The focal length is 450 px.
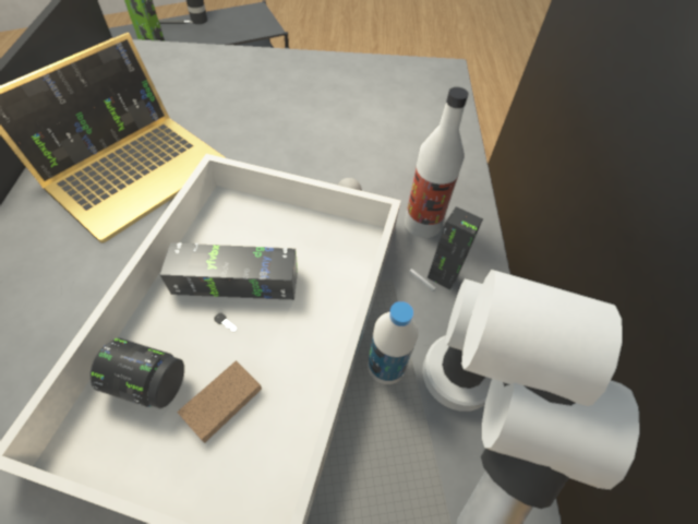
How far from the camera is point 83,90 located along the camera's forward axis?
895mm

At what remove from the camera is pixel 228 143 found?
3.359ft

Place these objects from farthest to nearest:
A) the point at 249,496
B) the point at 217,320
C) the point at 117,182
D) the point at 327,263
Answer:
the point at 117,182 > the point at 327,263 > the point at 217,320 > the point at 249,496

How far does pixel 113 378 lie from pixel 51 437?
136mm

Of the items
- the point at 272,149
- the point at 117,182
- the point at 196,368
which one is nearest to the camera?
the point at 196,368

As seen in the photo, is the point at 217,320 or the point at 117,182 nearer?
the point at 217,320

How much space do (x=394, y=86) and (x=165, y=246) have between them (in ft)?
2.39

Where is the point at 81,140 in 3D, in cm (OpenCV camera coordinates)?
(-55.7, -25.3, 92.6)

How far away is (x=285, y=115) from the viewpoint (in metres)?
1.09

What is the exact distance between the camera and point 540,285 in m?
0.37

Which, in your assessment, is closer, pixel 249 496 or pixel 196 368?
pixel 249 496

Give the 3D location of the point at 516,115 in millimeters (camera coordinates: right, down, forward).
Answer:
(505, -442, 1342)

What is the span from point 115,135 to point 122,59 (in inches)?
6.23

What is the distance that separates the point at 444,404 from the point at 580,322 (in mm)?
391

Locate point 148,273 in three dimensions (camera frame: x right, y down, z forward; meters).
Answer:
(-0.350, 0.020, 0.777)

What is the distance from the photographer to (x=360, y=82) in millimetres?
1183

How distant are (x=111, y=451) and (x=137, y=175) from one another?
0.55 metres

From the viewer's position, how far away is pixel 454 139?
2.334 ft

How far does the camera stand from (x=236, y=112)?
1.09 m

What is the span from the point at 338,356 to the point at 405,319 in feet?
0.66

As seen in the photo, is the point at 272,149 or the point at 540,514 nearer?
the point at 540,514

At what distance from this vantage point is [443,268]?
783 mm

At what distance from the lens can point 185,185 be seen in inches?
33.10
